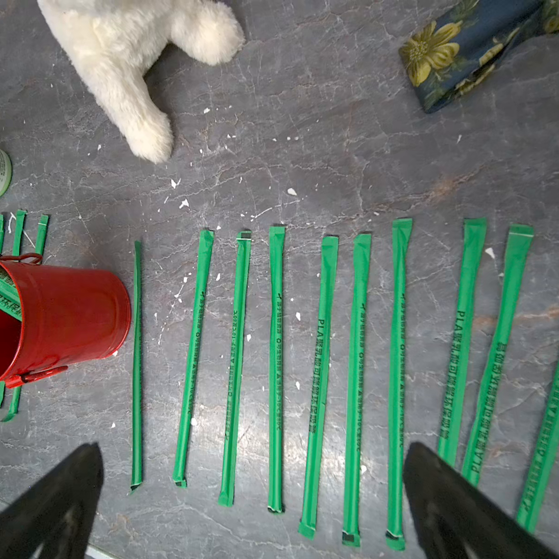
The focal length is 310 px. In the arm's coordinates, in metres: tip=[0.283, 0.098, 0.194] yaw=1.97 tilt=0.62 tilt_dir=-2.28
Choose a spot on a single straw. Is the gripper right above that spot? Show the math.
Single straw: pixel (137, 362)
Going straight down, the gripper lands at: (324, 362)
Offset right in the picture ≈ -0.190 m
Offset up in the picture ≈ -0.009 m
Picture right, in the arm's axes = (cos(yaw), sin(yaw)) = (cos(1.97), sin(1.97)) = (-0.389, 0.921)
Picture up, in the arm's axes = (-sin(yaw), cos(yaw)) = (-0.921, -0.389)
Move = offset right × picture right + offset up × picture up = -0.190 × (-0.389, 0.921) + (-0.009) × (-0.921, -0.389) = (0.082, -0.171) m
Goal = tip + move = (0.283, 0.098) + (0.082, -0.171) = (0.365, -0.073) m
Distance to move = √(0.082² + (-0.171)²) = 0.190 m
Lined up (within 0.02 m)? 0.190 ≥ 0.02, so no
